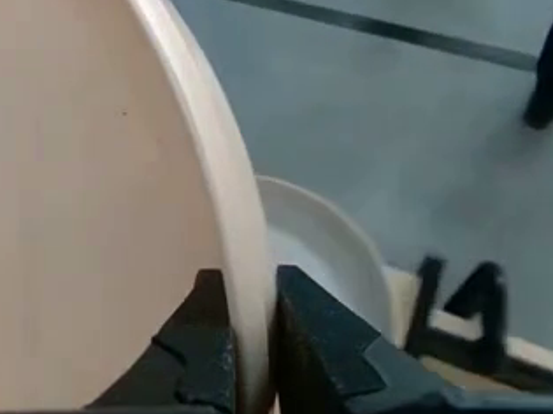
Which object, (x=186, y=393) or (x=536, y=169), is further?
(x=536, y=169)

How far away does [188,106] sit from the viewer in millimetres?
84

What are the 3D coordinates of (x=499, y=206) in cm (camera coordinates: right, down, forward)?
(59.2, -0.3, 163.3)

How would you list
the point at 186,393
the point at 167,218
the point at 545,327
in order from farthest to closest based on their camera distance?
the point at 545,327
the point at 167,218
the point at 186,393

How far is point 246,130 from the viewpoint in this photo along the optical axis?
1.725m

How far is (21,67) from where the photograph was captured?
0.156m

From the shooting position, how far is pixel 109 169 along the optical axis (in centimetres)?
14.3

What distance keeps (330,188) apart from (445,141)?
378 millimetres

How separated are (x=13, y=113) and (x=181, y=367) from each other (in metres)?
0.127

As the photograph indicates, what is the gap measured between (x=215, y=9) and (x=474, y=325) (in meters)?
1.724

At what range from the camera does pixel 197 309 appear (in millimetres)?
85

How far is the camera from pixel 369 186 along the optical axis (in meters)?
1.645

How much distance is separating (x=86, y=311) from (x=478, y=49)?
1974mm

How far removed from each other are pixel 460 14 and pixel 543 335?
3.620 ft

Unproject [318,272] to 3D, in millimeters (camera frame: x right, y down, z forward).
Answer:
(25, 41, 367)

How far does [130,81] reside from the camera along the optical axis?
13.1cm

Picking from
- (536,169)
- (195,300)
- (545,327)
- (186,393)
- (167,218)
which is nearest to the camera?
(186,393)

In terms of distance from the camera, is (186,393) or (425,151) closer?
(186,393)

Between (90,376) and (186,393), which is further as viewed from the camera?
(90,376)

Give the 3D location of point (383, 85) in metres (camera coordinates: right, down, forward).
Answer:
(0.326, -0.382, 1.835)

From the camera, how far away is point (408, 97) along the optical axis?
1.814m

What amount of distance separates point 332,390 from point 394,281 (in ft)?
1.046

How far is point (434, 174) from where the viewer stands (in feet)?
5.499
